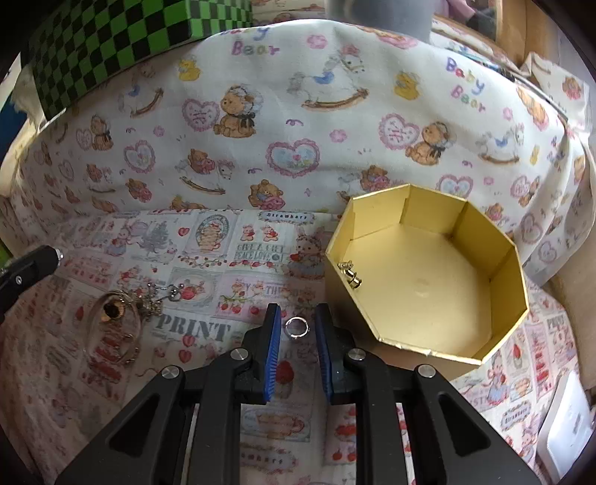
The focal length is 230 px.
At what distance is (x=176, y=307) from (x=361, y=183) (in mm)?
157

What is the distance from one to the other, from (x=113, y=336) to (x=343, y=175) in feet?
0.67

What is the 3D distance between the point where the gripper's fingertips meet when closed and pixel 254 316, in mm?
27

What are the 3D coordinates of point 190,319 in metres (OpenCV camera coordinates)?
(-0.067, 0.042, 0.128)

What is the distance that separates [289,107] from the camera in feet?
0.39

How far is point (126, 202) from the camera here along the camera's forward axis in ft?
0.61

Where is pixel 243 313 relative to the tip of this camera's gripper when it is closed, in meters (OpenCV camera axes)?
(-0.034, 0.000, 0.001)

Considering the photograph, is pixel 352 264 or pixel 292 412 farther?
pixel 352 264

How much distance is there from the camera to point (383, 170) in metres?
0.15

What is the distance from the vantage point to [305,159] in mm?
148

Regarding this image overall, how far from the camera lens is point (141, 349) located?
0.367ft

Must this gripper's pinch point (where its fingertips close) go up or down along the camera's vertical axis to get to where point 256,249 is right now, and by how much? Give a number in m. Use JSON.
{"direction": "up", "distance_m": 0.038}

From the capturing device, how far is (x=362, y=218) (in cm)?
15.3

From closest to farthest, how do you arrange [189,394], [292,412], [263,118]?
[189,394] → [292,412] → [263,118]

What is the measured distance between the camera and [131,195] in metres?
0.18

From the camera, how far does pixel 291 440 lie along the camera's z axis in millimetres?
85

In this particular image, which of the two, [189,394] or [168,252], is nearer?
[189,394]

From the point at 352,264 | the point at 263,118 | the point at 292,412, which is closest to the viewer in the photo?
the point at 292,412

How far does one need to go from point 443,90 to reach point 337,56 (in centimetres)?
6.6

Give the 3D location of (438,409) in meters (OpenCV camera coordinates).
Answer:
(0.042, 0.047, 0.046)

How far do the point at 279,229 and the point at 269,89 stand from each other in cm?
10.0

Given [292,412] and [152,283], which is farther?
[152,283]

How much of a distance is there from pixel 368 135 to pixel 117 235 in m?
0.23

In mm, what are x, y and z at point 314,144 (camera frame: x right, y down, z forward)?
(11, -71, 139)

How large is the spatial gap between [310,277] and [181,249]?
102 millimetres

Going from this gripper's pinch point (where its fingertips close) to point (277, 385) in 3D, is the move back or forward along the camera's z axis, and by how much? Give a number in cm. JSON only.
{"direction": "back", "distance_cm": 2.6}

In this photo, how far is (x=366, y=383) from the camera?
6.2cm
